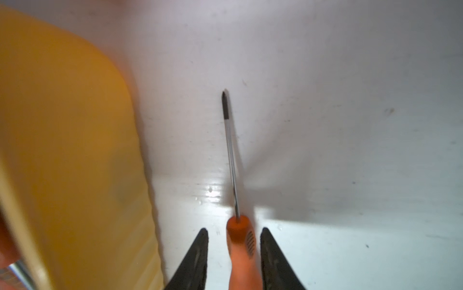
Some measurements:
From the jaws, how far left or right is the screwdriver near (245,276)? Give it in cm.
Best guess: 0.8 centimetres to the right.
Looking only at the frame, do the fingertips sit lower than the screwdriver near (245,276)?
No.
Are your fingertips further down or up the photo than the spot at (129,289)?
The fingertips are further up in the photo.
